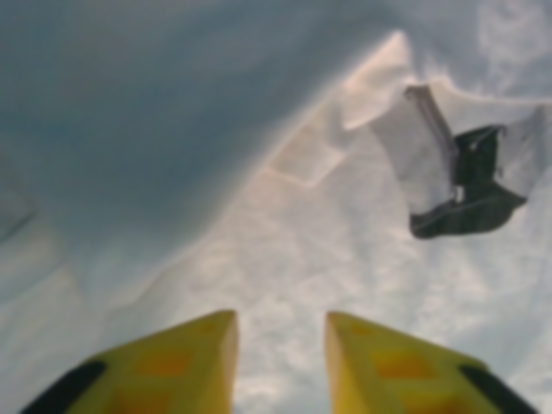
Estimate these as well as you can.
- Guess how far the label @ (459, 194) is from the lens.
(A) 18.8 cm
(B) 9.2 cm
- A
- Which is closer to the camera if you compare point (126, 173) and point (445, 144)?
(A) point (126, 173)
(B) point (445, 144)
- A
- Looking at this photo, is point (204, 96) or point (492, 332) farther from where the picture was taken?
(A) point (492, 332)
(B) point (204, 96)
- A
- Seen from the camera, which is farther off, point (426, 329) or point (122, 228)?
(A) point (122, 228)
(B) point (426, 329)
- B
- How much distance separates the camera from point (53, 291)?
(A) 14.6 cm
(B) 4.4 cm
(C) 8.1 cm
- A
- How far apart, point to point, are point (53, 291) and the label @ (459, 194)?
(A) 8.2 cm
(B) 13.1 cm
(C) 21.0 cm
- C
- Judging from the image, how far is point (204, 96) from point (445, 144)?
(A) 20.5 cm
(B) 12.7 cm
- B
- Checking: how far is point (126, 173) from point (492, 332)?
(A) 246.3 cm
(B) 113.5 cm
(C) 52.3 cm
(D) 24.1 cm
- D
